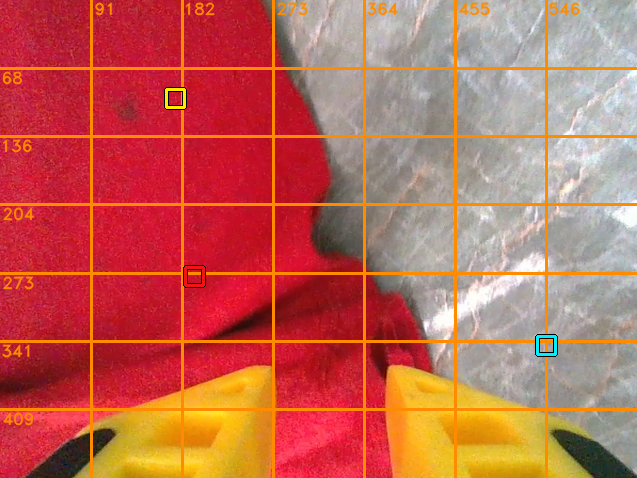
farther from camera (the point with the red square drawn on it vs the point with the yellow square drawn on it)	point with the red square drawn on it
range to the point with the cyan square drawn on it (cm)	14.2
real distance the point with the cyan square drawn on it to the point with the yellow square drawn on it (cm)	15.2
